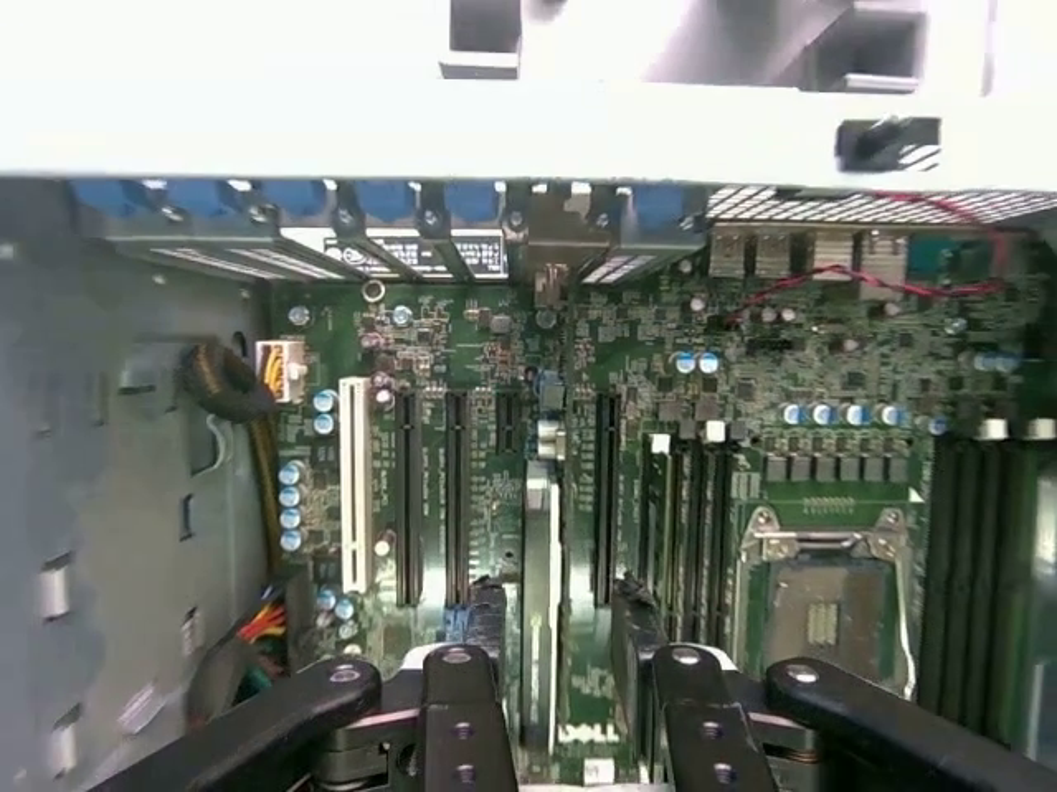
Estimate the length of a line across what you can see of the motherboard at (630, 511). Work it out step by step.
Actual size ~ 27.6 cm
Edge pixels: (284, 552), (937, 475)
Size in the image = sqrt((937 - 284)**2 + (552 - 475)**2) = 658 px
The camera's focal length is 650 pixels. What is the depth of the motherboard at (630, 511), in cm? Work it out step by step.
Distance from the camera = focal length * actual size / size in the image = 650 * 27.6 / 658 = 27.3 cm
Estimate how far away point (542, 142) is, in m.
0.114
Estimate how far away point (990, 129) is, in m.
0.115
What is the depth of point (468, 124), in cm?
11.3
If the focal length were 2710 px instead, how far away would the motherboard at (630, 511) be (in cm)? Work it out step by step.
Distance from the camera = focal length * actual size / size in the image = 2710 * 27.6 / 658 = 113.7 cm
